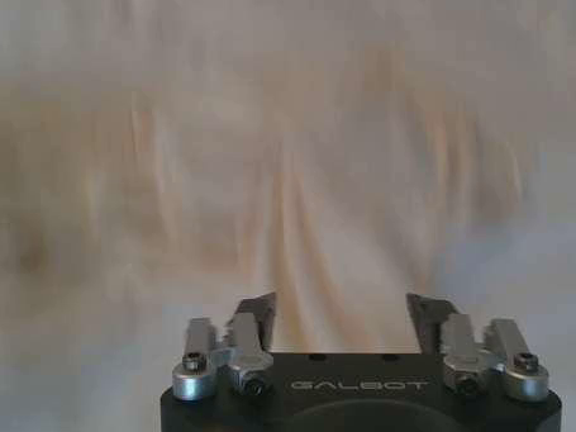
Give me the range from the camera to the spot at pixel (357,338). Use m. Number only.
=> 0.322
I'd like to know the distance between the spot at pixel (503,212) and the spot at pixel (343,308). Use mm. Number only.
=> 155
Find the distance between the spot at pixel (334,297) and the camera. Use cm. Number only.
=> 33.9
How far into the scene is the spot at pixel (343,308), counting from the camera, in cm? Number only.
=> 33.3
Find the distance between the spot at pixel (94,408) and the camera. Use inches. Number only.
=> 11.7
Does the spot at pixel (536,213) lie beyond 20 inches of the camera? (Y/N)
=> N
